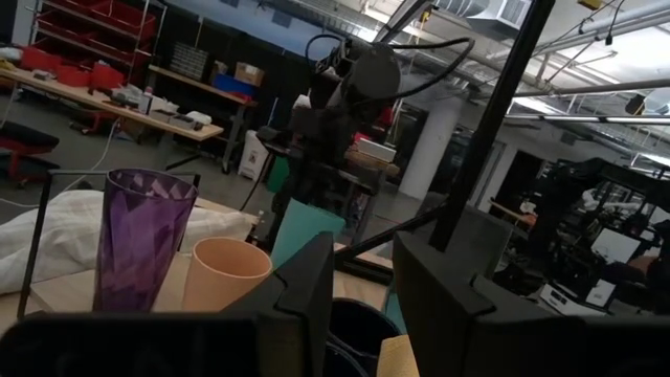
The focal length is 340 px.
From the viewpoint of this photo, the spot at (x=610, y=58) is 3.93 metres away.
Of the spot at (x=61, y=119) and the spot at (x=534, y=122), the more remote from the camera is the spot at (x=534, y=122).
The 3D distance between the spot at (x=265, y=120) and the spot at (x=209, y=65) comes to 1.11 metres.
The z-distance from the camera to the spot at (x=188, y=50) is 4.74 metres.
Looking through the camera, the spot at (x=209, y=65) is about 4.91 metres away.
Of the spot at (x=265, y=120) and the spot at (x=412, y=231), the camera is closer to the spot at (x=412, y=231).
